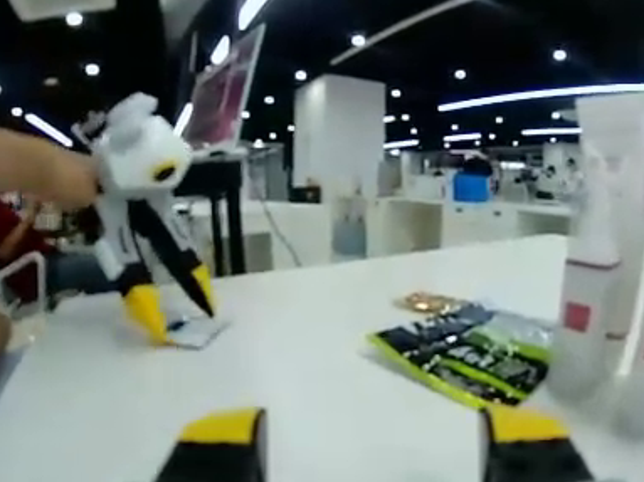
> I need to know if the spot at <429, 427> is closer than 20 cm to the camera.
yes
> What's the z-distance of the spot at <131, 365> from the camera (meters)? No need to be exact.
Estimated at 0.23 m.
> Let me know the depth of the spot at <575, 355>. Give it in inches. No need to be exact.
Roughly 6 in.
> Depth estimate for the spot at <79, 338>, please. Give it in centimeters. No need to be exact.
About 27 cm.
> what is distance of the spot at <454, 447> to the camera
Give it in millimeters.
I'd say 141 mm.
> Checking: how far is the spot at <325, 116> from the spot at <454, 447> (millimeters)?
I'd say 4664 mm.
